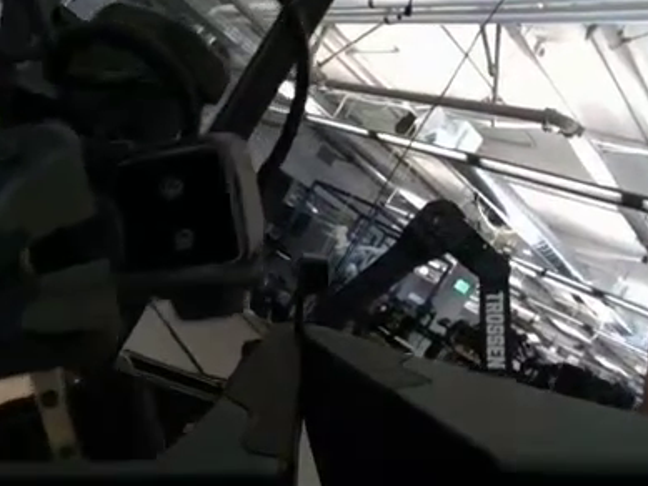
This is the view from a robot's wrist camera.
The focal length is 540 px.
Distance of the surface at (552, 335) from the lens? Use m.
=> Its depth is about 4.657 m.
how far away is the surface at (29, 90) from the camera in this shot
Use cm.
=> Estimated at 17.1 cm.
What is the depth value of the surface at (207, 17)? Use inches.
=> Its depth is about 172.9 in.
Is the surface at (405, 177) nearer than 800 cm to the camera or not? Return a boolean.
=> True
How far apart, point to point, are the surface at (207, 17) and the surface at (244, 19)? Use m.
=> About 0.308 m apart.
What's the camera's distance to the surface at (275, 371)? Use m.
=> 0.083 m, roughly.
